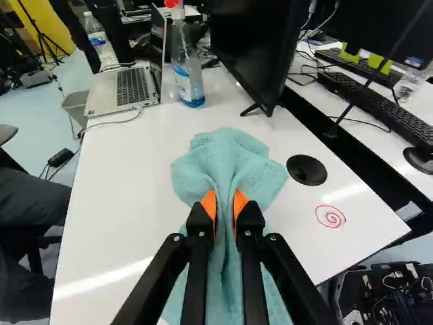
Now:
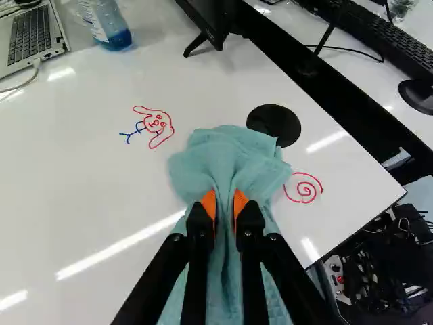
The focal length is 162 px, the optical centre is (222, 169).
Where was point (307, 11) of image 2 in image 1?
[329, 91]
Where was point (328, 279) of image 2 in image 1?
out of view
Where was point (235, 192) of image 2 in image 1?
moved
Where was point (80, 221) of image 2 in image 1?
[170, 217]
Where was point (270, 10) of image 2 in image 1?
[301, 89]
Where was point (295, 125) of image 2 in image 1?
[323, 172]
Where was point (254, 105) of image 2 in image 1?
[290, 155]
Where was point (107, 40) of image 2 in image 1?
[190, 101]
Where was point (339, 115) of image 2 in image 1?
[356, 168]
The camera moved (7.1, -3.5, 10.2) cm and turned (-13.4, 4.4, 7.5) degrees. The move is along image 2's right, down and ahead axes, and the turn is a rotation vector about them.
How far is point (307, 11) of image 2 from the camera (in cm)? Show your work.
Match in image 1: (329, 91)
Lens distortion: too large to triangulate
Depth by eye: about 40.9 cm
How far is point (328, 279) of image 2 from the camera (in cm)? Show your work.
Match in image 1: out of view, so can't triangulate
Depth by eye: about 72.9 cm
